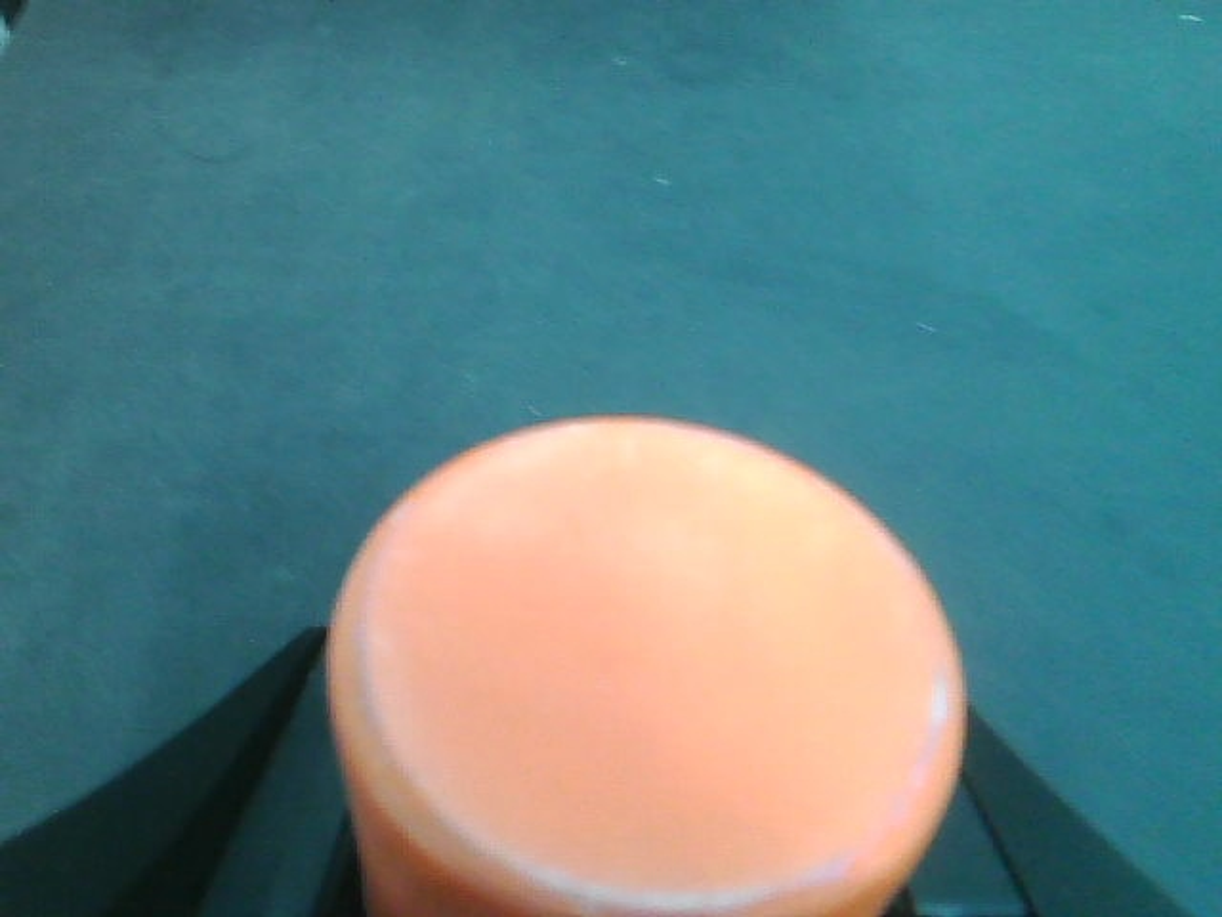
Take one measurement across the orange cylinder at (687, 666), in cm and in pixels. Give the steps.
True size ≈ 5.1 cm
Opposite edges: (329, 666), (959, 666)
Size in pixels = 959 - 329 = 630 px
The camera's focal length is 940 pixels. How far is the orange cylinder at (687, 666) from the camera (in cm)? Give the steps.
Depth = focal length * true size / size in pixels = 940 * 5.1 / 630 = 7.6 cm
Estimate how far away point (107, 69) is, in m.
0.59
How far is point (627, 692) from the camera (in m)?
0.07
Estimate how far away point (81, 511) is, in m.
0.39
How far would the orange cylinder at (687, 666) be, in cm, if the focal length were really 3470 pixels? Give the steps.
Depth = focal length * true size / size in pixels = 3470 * 5.1 / 630 = 28.1 cm
